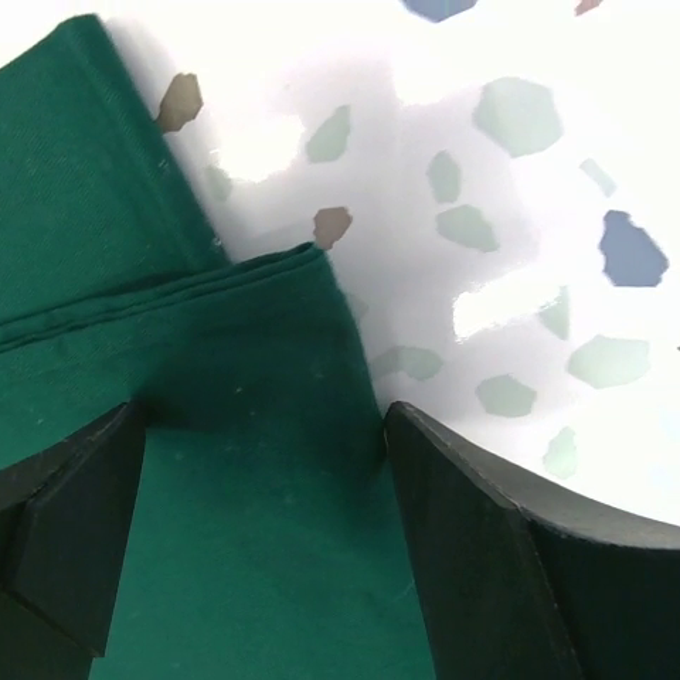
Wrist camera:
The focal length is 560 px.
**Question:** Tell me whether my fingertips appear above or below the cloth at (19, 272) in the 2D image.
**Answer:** Below

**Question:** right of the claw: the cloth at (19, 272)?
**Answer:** Nope

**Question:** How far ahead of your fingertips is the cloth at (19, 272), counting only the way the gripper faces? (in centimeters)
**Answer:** 2.4 centimeters

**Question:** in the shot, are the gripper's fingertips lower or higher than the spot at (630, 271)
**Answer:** Lower

